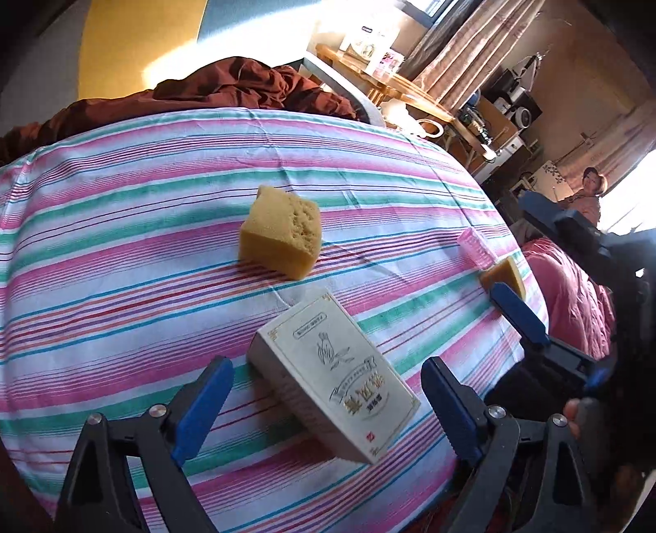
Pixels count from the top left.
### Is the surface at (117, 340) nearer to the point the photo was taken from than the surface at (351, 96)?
yes

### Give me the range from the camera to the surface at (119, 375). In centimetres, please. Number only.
11.4

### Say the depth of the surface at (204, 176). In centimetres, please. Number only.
21.1

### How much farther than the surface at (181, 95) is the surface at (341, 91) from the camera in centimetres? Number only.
24.3

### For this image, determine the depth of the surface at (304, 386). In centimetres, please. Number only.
11.8

